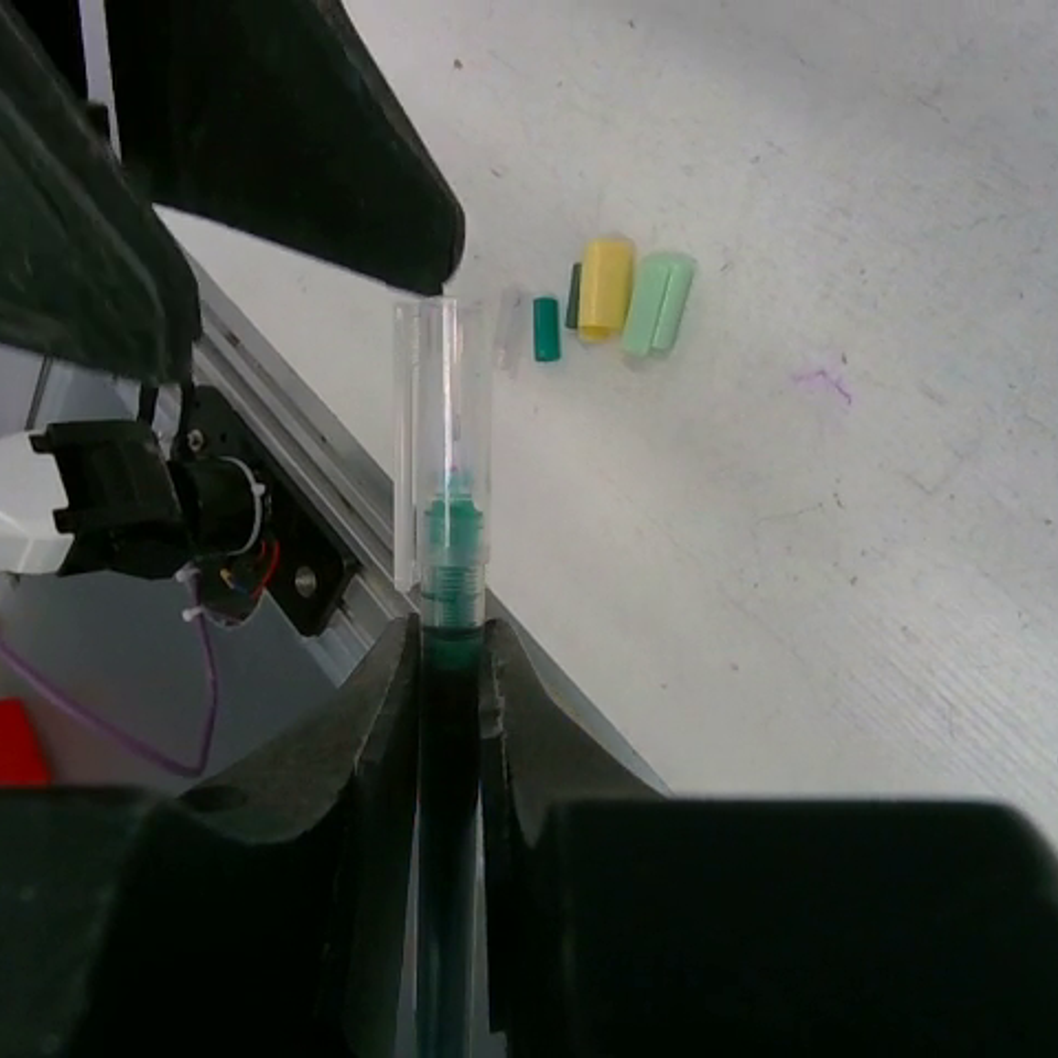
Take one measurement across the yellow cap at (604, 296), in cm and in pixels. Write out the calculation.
Actual span ≈ 4.5 cm
Edge pixels: (601, 339), (609, 238)
Span in pixels = √((609 − 601)² + (339 − 238)²) = 101 px
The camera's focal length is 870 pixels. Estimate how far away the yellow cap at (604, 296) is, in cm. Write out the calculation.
Depth = focal length × actual span ÷ span in pixels = 870 × 4.5 ÷ 101 = 38.8 cm
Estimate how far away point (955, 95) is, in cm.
31.6
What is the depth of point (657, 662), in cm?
41.0
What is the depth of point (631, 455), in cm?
41.1
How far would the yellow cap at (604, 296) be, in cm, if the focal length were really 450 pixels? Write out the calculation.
Depth = focal length × actual span ÷ span in pixels = 450 × 4.5 ÷ 101 = 20.0 cm
